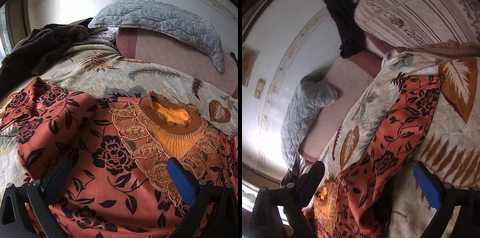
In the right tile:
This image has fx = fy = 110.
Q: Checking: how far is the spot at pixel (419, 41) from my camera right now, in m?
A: 0.300
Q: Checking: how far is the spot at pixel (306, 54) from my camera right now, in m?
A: 0.650
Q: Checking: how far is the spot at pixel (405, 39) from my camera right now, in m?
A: 0.340
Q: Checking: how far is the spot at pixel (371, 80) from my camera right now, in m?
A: 0.541
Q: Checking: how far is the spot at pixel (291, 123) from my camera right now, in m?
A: 0.554
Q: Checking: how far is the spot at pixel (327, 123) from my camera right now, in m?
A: 0.603
